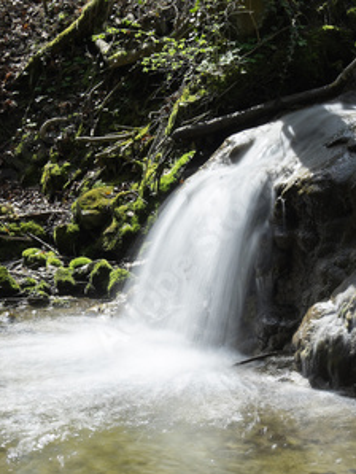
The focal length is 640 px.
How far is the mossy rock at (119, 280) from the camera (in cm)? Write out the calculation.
Edge pixels: (123, 268), (108, 295)
Real size ≈ 39.8 cm
Apparent size = √((123 - 108)² + (295 - 268)²) = 31 px
Depth = focal length · real size / apparent size = 640 · 39.8 / 31 = 821.7 cm
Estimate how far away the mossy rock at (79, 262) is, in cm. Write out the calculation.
Edge pixels: (67, 266), (90, 258)
Real size ≈ 33.8 cm
Apparent size = √((90 - 67)² + (266 - 258)²) = 24 px
Depth = focal length · real size / apparent size = 640 · 33.8 / 24 = 901.3 cm
